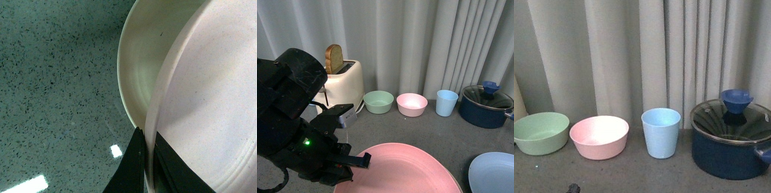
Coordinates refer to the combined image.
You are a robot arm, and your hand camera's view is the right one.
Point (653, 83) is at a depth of 65.3 cm.
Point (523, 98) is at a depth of 77.0 cm.
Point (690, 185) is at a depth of 50.8 cm.
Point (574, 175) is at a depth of 55.4 cm.
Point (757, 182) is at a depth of 50.8 cm.
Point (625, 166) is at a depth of 57.3 cm.
